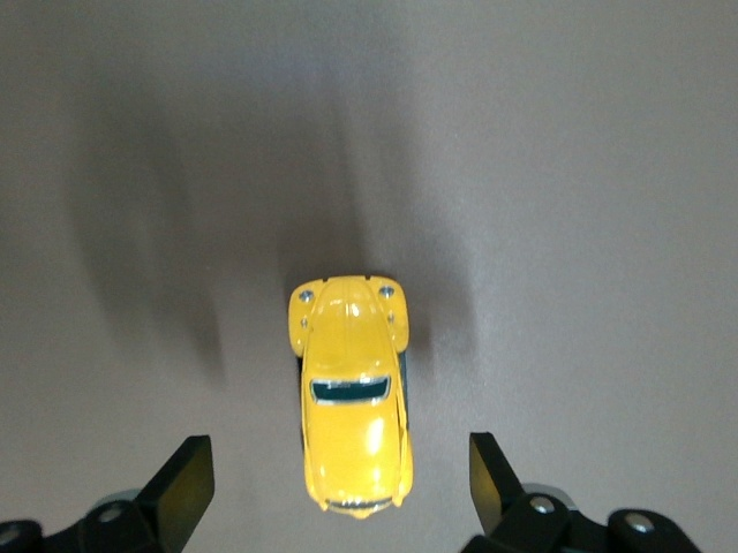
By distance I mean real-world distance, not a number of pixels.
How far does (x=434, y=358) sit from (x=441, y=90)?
0.112m

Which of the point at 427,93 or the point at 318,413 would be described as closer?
the point at 318,413

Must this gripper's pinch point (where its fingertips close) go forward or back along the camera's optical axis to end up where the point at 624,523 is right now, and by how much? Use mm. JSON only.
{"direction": "back", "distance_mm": 68}

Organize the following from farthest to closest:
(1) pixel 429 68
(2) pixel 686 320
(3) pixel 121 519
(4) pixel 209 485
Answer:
(2) pixel 686 320 → (1) pixel 429 68 → (4) pixel 209 485 → (3) pixel 121 519

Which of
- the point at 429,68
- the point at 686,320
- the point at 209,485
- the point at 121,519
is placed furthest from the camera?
the point at 686,320

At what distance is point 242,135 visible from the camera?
7.05 inches

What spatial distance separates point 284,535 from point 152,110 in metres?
0.200

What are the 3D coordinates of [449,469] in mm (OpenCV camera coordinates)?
(36, 89, 208)

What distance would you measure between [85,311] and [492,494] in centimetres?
17.8

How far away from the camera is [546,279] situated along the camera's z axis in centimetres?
19.1

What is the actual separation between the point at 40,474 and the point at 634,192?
293 millimetres

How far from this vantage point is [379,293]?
16.1 cm

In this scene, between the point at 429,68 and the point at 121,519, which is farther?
the point at 429,68

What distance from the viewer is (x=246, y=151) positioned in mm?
180

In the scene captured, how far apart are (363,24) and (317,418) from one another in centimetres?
14.9

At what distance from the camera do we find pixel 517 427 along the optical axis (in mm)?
204

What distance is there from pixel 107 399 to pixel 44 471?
0.049m

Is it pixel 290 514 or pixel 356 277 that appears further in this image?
pixel 290 514

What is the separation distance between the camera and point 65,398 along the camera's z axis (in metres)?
0.199

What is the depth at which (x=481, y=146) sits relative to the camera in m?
0.181

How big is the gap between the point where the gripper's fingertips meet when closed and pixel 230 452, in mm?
71

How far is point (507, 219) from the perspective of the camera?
18.6 centimetres

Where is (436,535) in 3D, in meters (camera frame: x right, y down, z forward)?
(0.031, 0.124, 0.214)

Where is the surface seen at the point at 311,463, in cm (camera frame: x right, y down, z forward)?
(-2.2, 6.7, 16.0)

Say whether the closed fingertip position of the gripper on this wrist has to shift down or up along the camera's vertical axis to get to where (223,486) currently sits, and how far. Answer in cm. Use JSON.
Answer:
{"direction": "down", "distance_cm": 3.8}

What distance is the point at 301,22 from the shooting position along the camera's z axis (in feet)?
0.563

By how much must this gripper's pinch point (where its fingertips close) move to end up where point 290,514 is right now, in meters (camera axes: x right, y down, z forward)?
(-0.028, 0.053, 0.047)
